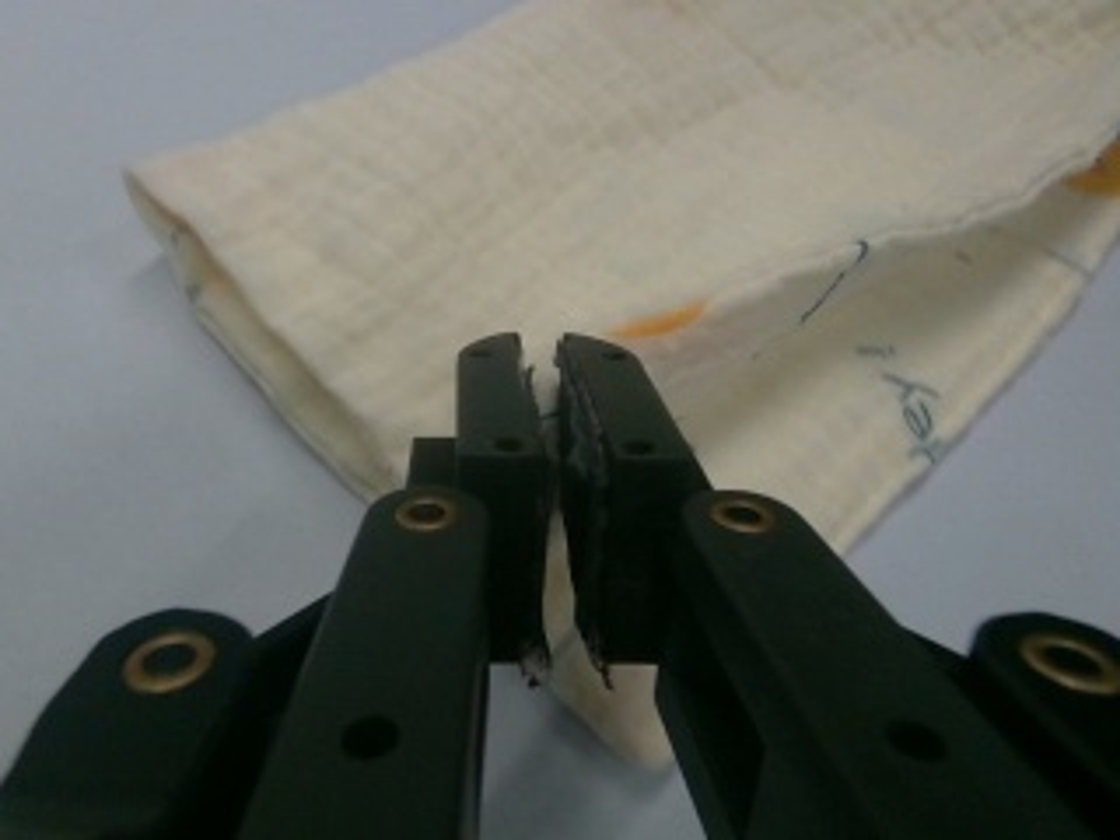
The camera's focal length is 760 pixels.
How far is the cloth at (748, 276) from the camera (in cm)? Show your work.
Real span ≈ 20.0 cm
Edges: (180, 276), (1086, 276)
Apparent span = 1086 − 180 = 906 px
Distance from the camera = focal length × real span ÷ apparent span = 760 × 20.0 ÷ 906 = 16.8 cm
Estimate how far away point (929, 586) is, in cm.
13.1
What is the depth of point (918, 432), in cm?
14.5
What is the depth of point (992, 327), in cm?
16.1
